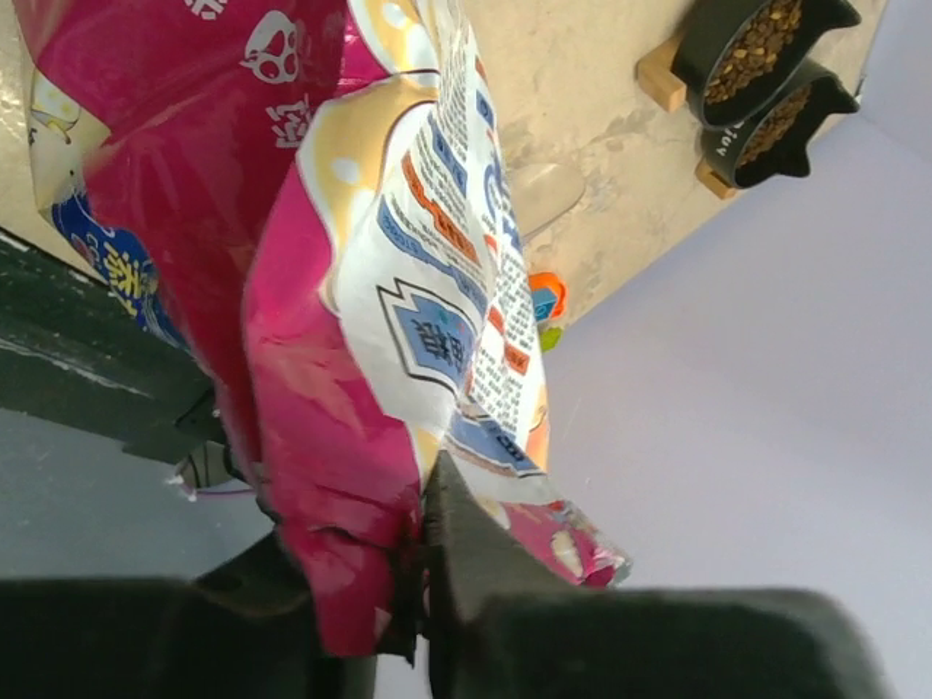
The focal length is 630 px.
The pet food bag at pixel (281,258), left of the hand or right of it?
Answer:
left
